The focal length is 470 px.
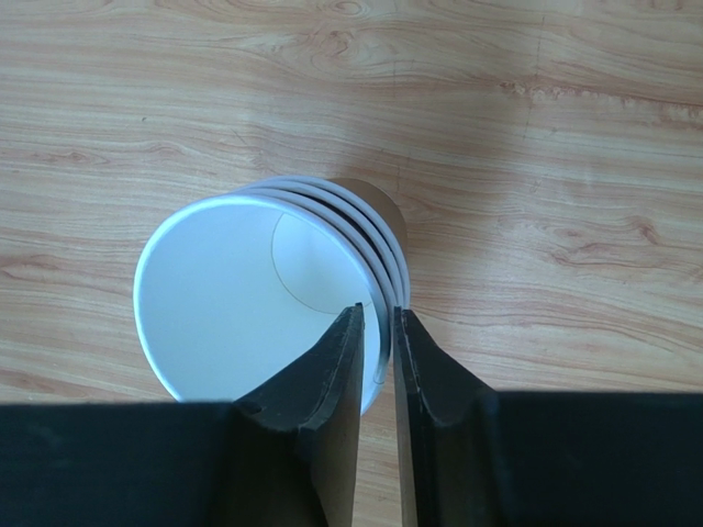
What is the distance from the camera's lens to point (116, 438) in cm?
3.4

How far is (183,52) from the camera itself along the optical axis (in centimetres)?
26.8

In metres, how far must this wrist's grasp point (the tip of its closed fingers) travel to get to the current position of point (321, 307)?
0.065

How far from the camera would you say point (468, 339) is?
11.03 inches

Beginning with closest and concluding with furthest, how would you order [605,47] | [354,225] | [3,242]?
[354,225], [605,47], [3,242]

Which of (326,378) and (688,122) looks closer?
(326,378)

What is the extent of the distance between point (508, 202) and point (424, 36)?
96mm

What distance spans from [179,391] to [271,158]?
0.154 m

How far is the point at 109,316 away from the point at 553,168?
303mm

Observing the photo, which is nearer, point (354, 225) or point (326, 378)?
point (326, 378)

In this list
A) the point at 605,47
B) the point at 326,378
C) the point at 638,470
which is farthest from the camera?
the point at 605,47

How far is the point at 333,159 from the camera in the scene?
0.266 m

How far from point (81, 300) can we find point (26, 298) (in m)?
0.046

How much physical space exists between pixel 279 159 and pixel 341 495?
0.717 ft

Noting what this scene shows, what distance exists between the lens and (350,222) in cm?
15.1

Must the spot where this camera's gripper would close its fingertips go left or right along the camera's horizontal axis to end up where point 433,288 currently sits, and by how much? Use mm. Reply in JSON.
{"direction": "right", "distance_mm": 40}

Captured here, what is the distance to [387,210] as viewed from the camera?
0.839 ft

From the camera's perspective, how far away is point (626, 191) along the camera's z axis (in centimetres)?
23.4

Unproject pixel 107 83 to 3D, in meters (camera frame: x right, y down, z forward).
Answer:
(-0.144, -0.106, 0.285)

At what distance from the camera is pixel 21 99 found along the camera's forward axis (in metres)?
0.302

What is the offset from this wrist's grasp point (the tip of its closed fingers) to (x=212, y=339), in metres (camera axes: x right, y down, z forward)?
(-0.058, 0.011, 0.026)

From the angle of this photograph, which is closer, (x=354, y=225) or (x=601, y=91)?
(x=354, y=225)

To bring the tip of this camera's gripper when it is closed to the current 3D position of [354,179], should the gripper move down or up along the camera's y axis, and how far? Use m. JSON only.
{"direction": "up", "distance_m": 0.064}

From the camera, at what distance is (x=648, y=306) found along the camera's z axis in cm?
24.9

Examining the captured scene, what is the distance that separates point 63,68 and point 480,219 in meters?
0.261

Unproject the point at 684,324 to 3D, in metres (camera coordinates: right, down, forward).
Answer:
(0.183, 0.033, 0.247)

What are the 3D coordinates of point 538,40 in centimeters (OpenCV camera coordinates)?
(9.2, -10.9, 22.4)
